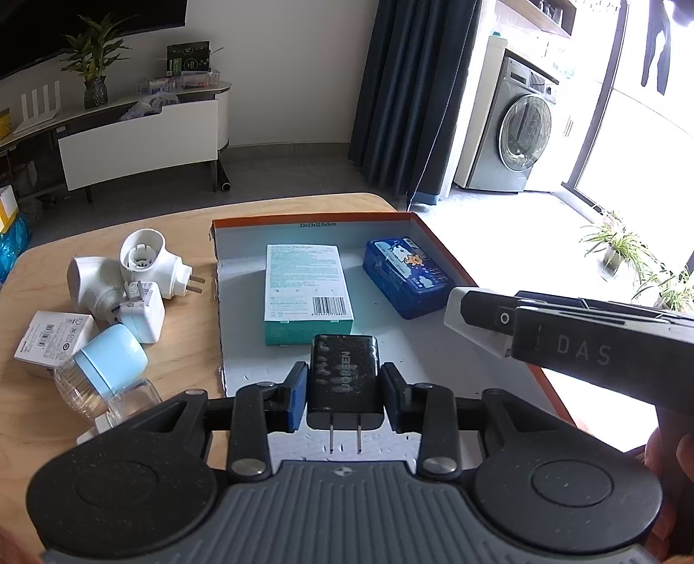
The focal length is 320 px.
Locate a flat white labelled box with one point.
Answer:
(50, 342)

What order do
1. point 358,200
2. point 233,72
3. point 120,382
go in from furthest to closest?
point 233,72 > point 358,200 > point 120,382

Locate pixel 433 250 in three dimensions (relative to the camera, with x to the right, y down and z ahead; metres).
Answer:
(0.091, -0.047, 0.322)

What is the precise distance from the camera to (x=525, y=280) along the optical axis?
3.649 ft

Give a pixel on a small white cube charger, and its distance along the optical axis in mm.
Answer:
[143, 313], 207 mm

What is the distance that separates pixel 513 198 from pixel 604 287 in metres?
0.781

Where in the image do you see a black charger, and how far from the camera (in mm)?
[344,375], 137 mm

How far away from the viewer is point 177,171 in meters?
1.257

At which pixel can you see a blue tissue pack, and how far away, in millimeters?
[405,275], 288 millimeters

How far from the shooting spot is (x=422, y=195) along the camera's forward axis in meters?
1.249

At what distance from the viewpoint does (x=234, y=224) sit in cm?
29.8

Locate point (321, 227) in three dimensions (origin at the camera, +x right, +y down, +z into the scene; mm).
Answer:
(-24, -71, 329)

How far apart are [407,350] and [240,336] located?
0.138 metres

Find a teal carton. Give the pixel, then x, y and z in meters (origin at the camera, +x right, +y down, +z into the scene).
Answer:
(306, 295), at (-0.029, -0.001, 0.252)

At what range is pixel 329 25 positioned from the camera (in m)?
1.085

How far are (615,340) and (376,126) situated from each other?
138.8cm

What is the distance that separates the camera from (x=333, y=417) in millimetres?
125

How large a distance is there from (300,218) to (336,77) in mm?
1375

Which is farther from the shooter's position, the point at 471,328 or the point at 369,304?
the point at 369,304

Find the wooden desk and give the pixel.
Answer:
[39,408]

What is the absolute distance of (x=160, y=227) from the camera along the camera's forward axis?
1.139 ft

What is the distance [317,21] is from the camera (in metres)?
1.053

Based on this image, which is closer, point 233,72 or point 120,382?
point 120,382
